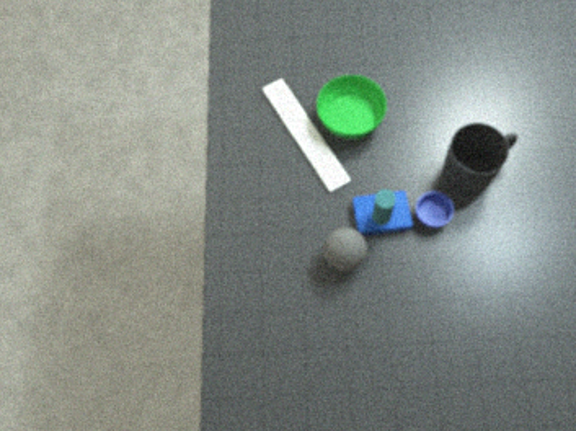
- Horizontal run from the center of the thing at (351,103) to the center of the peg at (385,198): 16.9 cm
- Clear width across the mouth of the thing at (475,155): 7.4 cm
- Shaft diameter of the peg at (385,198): 2.6 cm
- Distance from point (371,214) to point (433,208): 8.9 cm
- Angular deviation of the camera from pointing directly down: 24°
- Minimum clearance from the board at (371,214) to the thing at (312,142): 2.9 cm
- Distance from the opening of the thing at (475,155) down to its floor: 7.0 cm
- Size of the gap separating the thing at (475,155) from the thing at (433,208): 2.1 cm
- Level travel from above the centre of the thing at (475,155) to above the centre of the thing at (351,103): 18.8 cm
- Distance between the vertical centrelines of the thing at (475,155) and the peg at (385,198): 14.5 cm
